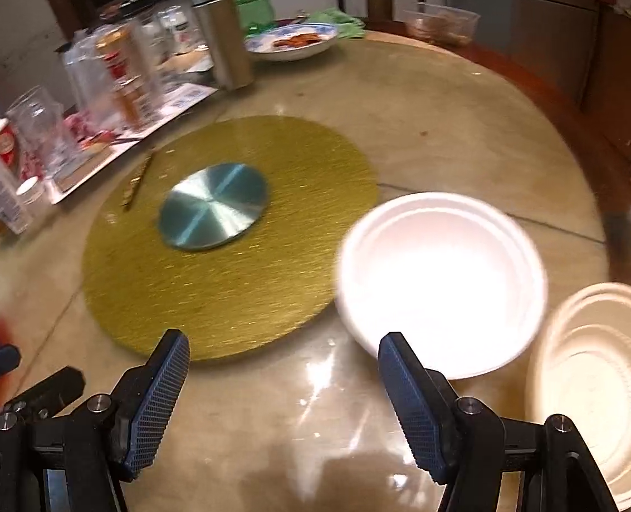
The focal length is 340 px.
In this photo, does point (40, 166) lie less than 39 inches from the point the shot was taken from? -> yes
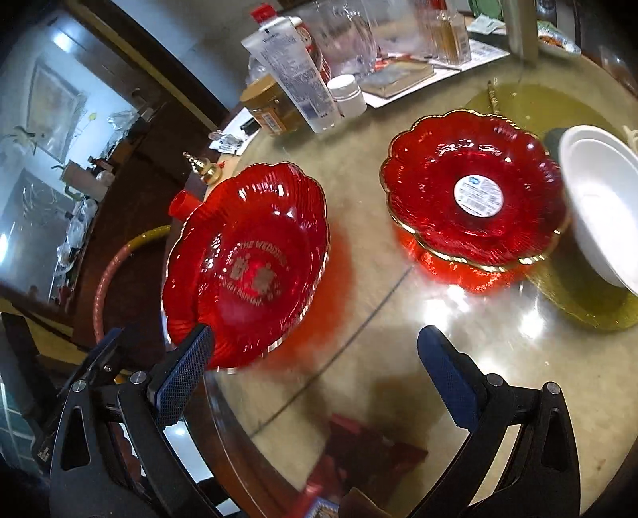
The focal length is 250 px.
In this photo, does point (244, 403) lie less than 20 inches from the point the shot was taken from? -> yes
